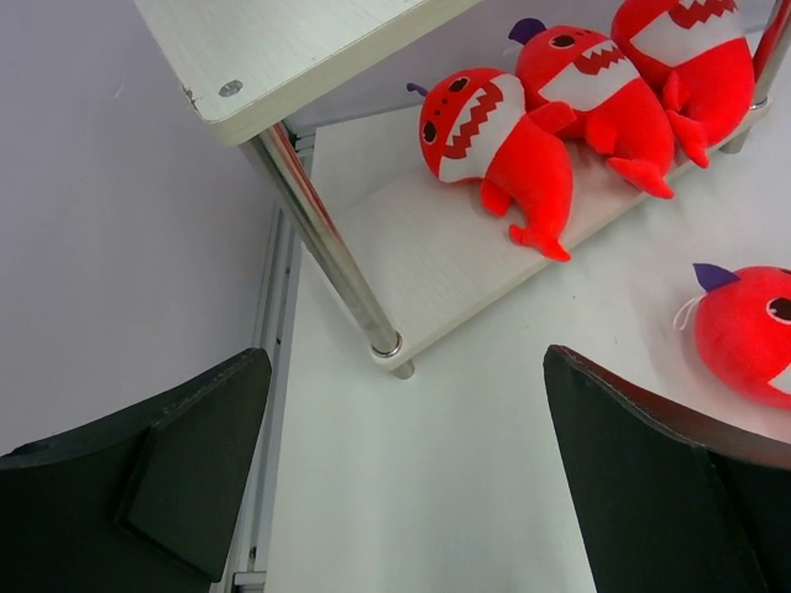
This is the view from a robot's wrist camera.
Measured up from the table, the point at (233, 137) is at 337 mm.
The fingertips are 333 mm off the table.
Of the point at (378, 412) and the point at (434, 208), the point at (378, 412) is lower.
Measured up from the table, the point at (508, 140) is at 136 mm.
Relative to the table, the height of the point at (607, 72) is 144 mm.
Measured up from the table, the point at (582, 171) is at 69 mm.
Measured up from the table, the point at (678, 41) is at 139 mm.
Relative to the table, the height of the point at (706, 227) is 0 mm.
